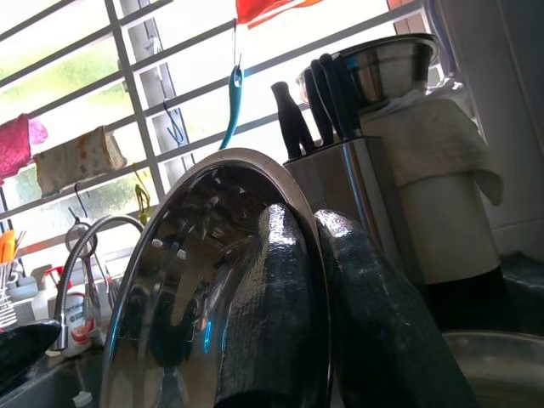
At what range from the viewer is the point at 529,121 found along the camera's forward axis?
1.759 ft

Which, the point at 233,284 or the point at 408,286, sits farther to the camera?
the point at 233,284

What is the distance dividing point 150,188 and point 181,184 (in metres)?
0.62

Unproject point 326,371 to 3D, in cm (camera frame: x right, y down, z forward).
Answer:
(1.1, 3.5, 6.9)

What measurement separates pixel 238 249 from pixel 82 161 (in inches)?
29.72

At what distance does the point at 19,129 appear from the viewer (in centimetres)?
86.4

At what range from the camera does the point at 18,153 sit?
864mm

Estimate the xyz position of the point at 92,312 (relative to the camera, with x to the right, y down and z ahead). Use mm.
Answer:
(-407, 259, 762)

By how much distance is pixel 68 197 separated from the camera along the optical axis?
2.733ft

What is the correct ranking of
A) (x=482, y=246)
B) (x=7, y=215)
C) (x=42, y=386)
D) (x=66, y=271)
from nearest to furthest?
(x=482, y=246)
(x=66, y=271)
(x=42, y=386)
(x=7, y=215)

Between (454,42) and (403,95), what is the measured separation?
0.21 metres

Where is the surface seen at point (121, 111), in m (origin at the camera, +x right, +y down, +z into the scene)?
(-0.349, -0.201, 0.787)

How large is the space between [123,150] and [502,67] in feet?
2.50

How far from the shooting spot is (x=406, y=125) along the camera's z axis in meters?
0.45

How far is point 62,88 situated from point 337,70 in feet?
2.54

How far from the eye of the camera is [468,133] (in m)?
0.42

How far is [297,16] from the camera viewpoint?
0.66 metres

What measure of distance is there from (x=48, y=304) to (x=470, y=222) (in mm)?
813

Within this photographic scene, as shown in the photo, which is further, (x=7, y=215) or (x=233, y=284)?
(x=7, y=215)

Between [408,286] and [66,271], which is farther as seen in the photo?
[66,271]

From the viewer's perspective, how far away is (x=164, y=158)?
0.74m

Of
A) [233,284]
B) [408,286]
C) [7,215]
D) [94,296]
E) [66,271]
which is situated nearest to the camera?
[408,286]

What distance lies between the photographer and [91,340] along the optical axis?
0.74 meters
